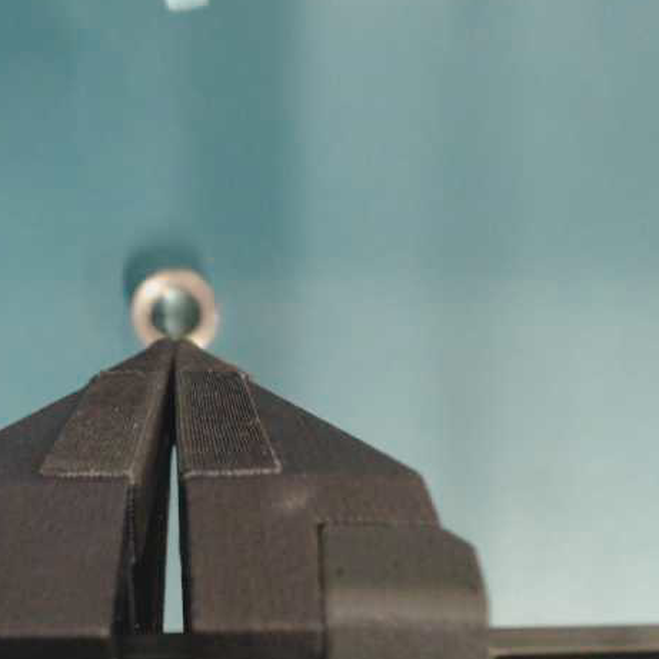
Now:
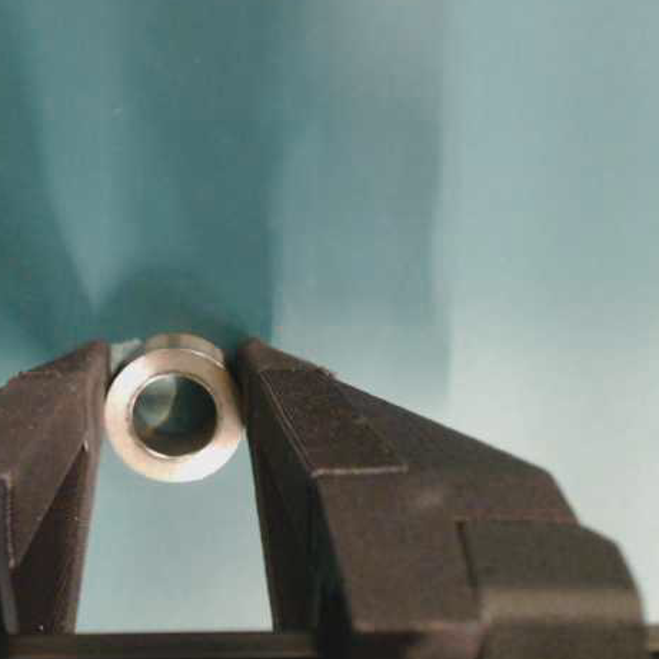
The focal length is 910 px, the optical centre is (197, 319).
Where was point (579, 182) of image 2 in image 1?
[449, 184]
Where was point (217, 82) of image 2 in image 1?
[231, 121]
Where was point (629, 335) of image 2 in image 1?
[486, 281]
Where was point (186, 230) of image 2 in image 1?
[210, 210]
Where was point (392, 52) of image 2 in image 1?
[334, 105]
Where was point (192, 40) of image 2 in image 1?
[216, 96]
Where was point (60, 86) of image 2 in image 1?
[137, 122]
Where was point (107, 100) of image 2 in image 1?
[165, 131]
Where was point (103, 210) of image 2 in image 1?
[160, 197]
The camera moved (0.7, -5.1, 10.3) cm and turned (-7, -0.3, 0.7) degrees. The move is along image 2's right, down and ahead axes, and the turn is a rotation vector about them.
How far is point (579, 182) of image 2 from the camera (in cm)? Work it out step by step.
Match in image 1: (449, 184)
Lens distortion: small
Without the rotation = (449, 184) rotated by (7, 0.3, -0.7) degrees = (458, 64)
Parallax in x = 458 − 579 = -121 px
Pixels from centre = 458 − 197 = 261 px
Depth = (focal length × move right − pixels from centre × move ahead) ÷ parallax = (910 × 0.7 − 261 × 10.3) ÷ (-121) = (637 − 2688.3) ÷ (-121) = -2051.3 ÷ (-121) = 17.0 cm
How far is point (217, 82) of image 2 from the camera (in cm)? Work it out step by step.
Match in image 1: (231, 121)
Lens distortion: small
Without the rotation = (231, 121) rotated by (7, 0.3, -0.7) degrees = (234, 0)
Parallax in y = 0 − 82 = -82 px
Pixels from centre = 0 − 319 = -319 px
Depth = (focal length × move down − pixels from centre × move ahead) ÷ parallax = (910 × (-5.1) − (-319) × 10.3) ÷ (-82) = (-4641 − (-3285.7)) ÷ (-82) = -1355.3 ÷ (-82) = 16.5 cm
